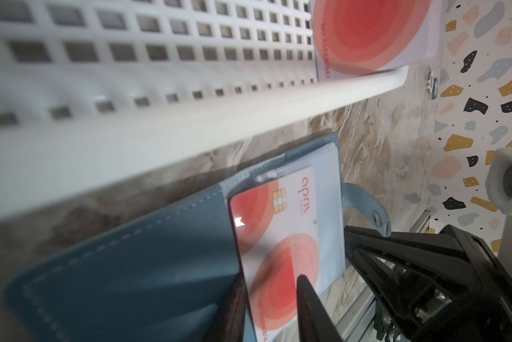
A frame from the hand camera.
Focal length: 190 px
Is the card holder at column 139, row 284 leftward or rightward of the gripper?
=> left
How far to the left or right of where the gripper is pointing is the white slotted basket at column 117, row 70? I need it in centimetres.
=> left by 5
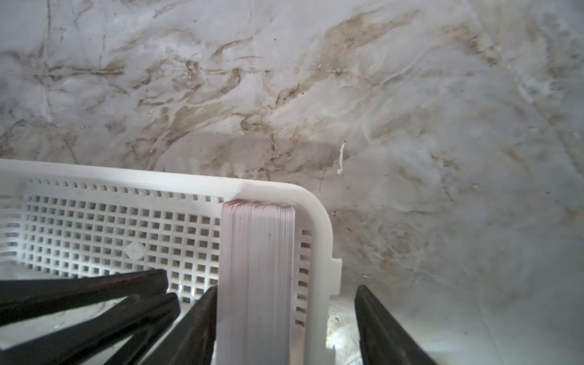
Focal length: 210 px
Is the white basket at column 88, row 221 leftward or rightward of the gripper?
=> left
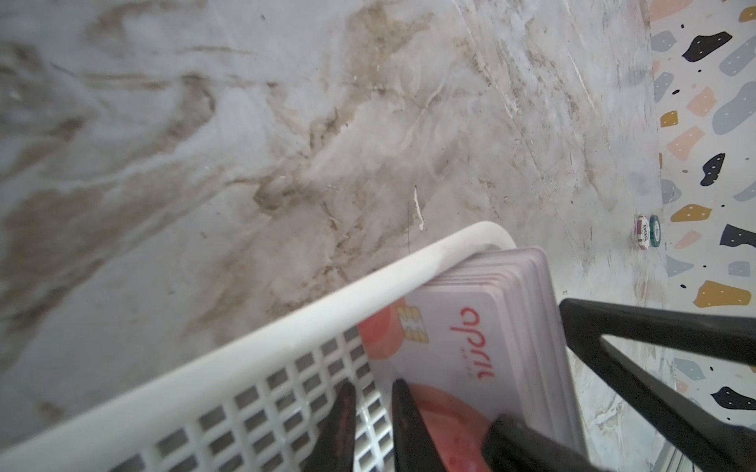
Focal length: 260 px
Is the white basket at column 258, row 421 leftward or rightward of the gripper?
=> left
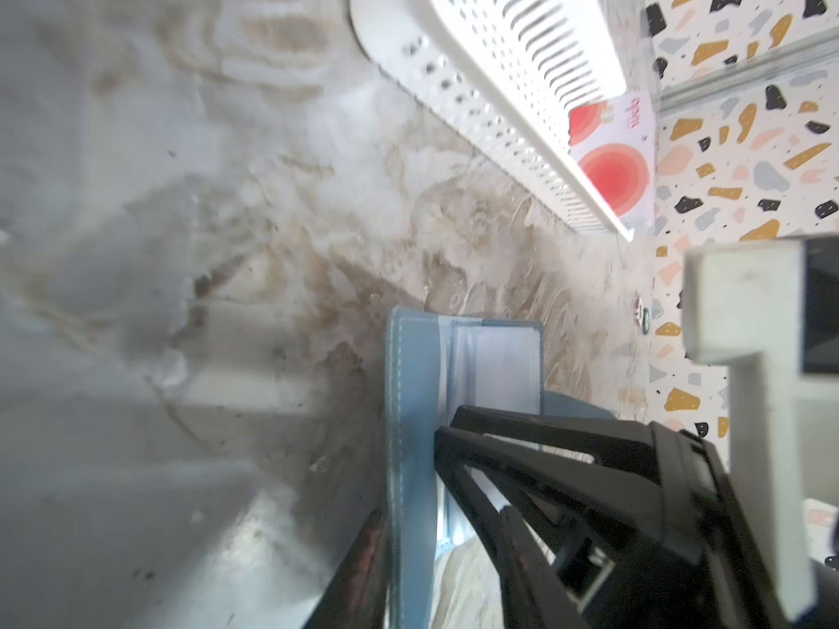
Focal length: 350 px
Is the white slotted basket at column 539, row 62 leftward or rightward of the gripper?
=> right
